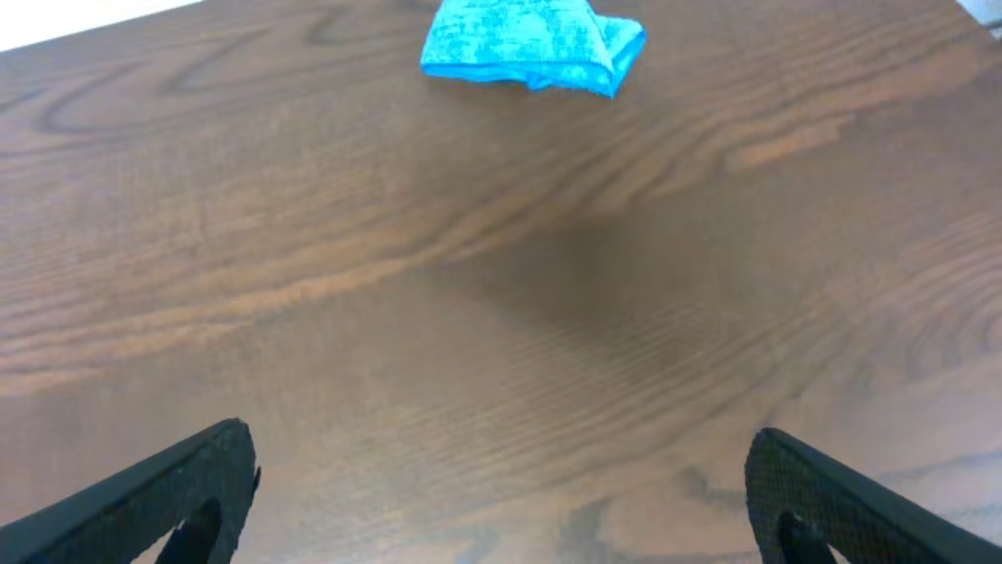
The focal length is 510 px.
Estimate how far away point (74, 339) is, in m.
0.353
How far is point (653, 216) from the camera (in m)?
0.371
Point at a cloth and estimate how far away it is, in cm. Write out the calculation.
Position in the image: (544, 44)
Edges: (430, 34), (639, 52)
Span in the image = √((639 - 430)² + (52 - 34)²) = 210 px
Actual span ≈ 17.3 cm
Distance = focal length · actual span / span in the image = 510 · 17.3 / 210 = 42.0 cm
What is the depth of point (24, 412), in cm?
33.4
